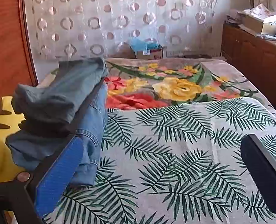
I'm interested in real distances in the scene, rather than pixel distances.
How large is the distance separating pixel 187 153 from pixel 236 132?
14.4cm

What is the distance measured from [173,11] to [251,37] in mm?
915

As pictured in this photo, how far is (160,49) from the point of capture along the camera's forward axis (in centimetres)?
196.6

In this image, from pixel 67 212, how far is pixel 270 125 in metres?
0.52

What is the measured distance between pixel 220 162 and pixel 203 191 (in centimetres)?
8.2

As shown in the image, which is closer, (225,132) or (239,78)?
(225,132)

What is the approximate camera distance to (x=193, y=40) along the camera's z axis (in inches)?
81.29

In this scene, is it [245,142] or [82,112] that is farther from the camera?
[82,112]

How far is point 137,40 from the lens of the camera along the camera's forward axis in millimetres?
2033

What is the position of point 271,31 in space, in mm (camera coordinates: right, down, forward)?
(1334, -780, 1425)

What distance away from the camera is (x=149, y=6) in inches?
72.48

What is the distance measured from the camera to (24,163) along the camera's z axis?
0.885 ft

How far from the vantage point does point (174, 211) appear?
0.29 meters

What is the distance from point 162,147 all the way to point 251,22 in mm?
1877

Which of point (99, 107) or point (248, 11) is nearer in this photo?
point (99, 107)

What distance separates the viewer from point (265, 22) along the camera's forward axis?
138.1 centimetres

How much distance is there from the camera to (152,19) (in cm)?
192.6

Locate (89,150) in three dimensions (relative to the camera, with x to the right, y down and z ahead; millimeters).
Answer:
(-84, 66, 315)

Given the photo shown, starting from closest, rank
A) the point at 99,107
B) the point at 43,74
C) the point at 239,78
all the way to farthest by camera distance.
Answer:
the point at 99,107 → the point at 239,78 → the point at 43,74

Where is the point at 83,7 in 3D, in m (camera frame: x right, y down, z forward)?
(-0.627, -1.097, 1.783)

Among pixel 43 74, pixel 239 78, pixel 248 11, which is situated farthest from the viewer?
pixel 43 74

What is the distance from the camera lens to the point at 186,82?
4.018ft

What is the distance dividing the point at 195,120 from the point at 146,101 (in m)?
0.60
